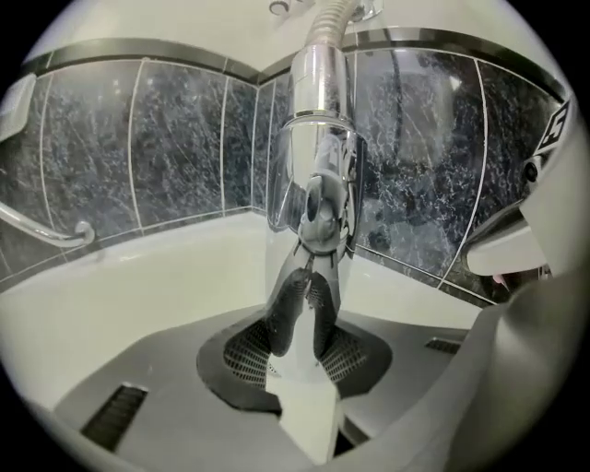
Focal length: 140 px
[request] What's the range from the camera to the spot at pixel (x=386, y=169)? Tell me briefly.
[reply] It's 197 millimeters away.
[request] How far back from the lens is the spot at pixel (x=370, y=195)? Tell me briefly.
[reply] Approximately 229 millimeters.
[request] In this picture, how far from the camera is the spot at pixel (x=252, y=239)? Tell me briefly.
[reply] About 339 millimeters.
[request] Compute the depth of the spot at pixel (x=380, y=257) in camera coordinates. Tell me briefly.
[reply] 243 millimeters.
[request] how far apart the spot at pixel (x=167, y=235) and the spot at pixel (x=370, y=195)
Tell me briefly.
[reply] Roughly 460 millimeters in a straight line.
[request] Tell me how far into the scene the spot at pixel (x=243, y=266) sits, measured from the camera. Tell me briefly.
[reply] Roughly 257 millimeters from the viewpoint.
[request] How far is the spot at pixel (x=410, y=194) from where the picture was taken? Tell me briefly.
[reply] It's about 182 millimeters away.
